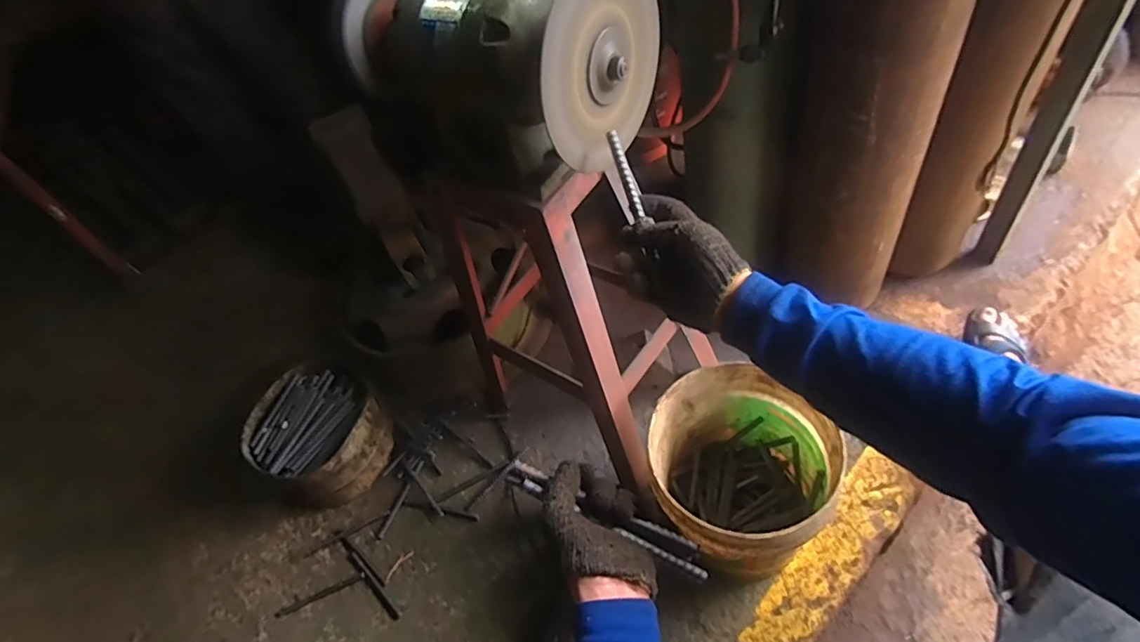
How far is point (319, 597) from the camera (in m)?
1.099
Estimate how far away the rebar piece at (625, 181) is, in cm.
58.9
